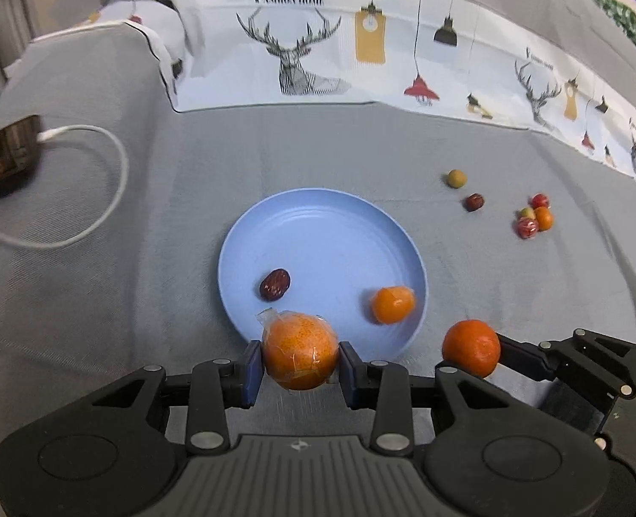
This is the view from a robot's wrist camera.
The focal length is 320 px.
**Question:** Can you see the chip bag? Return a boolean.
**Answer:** false

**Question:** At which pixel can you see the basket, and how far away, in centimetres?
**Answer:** can't see any basket

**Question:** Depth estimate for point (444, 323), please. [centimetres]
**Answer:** 30.3

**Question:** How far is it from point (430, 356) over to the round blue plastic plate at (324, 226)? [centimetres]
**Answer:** 17.2

